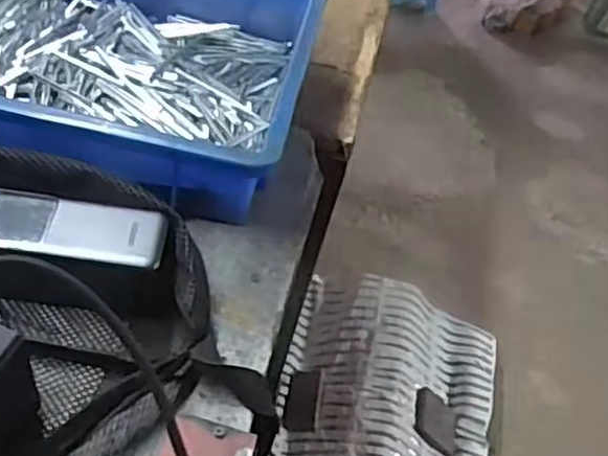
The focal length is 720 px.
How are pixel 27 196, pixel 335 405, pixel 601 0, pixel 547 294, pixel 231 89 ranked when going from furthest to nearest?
1. pixel 601 0
2. pixel 547 294
3. pixel 335 405
4. pixel 231 89
5. pixel 27 196

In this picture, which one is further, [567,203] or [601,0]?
[601,0]

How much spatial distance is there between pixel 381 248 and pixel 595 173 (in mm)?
546

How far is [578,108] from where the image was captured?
1922 mm

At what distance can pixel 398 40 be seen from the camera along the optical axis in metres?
1.98

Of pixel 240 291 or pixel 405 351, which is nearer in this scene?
pixel 240 291

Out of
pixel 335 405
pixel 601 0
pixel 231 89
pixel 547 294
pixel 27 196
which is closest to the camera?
pixel 27 196

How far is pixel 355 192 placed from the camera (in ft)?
4.97

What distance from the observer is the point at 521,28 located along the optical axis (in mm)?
2111

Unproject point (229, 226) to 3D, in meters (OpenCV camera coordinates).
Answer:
(-0.057, -0.001, 0.543)

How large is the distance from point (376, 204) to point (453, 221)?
0.15m

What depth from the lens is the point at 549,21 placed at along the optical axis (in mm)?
2140

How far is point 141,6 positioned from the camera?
0.70 meters

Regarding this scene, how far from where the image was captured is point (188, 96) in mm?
592

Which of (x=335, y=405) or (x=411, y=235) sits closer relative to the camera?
(x=335, y=405)

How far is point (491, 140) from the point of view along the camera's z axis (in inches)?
70.57

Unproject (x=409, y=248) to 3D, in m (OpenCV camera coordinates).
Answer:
(0.200, 0.039, 1.457)

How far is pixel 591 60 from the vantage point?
207.5cm

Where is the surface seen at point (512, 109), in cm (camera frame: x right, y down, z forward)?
(51.9, -30.5, 192.4)

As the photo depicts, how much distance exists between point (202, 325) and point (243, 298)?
51mm

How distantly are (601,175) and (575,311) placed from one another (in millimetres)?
418

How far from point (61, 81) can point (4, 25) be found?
0.09 metres

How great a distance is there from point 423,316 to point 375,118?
1.926ft
